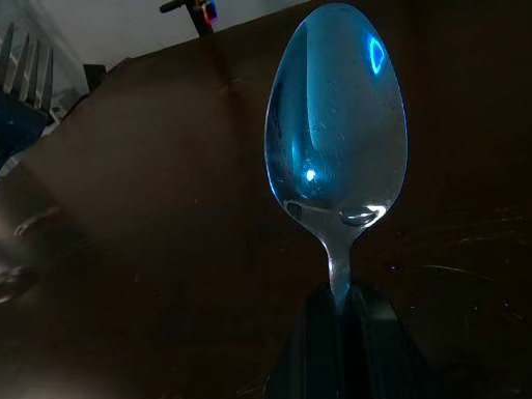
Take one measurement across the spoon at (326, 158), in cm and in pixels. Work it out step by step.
Real size ≈ 4.4 cm
Endpoints: (266, 158), (407, 158)
Size in the image = 407 − 266 = 141 px
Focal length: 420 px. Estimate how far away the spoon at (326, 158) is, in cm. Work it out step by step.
Distance from the camera = focal length × real size / size in the image = 420 × 4.4 / 141 = 13.1 cm
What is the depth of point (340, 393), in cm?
7.0
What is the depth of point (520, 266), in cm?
18.6
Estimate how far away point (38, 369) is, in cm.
24.9
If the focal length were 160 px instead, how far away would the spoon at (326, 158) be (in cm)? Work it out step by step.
Distance from the camera = focal length × real size / size in the image = 160 × 4.4 / 141 = 5.0 cm
